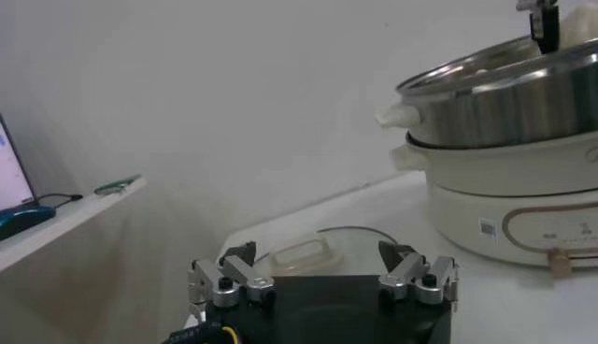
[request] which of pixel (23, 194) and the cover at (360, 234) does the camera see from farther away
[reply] pixel (23, 194)
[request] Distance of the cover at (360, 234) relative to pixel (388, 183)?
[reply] 8.2 in
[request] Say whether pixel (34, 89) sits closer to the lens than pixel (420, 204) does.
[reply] no
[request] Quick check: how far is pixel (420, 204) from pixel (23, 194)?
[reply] 31.8 in
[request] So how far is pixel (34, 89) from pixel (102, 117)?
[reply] 6.2 in
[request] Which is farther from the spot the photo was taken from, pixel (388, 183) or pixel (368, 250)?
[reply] pixel (388, 183)
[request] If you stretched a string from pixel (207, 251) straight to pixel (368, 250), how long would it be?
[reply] 18.7 in
